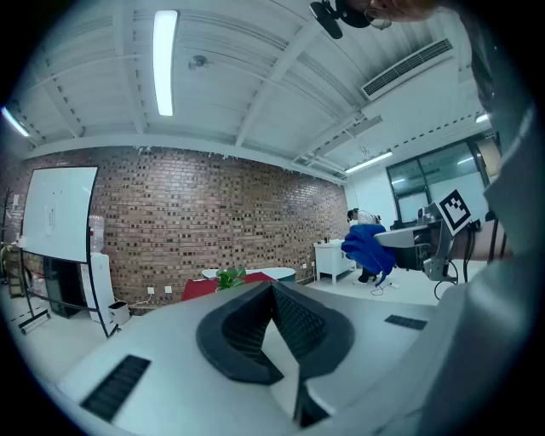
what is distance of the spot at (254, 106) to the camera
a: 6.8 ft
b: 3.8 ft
a: 6.8 ft
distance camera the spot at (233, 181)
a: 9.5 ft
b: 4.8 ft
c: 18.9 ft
a: 9.5 ft
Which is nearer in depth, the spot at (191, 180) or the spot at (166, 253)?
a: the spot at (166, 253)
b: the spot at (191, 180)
a: the spot at (166, 253)
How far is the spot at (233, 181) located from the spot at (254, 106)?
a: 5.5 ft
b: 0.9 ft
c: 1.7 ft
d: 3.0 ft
a: 5.5 ft
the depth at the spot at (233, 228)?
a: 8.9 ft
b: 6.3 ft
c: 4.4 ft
a: 8.9 ft
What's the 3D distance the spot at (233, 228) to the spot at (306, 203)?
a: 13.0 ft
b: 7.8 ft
b: 7.8 ft
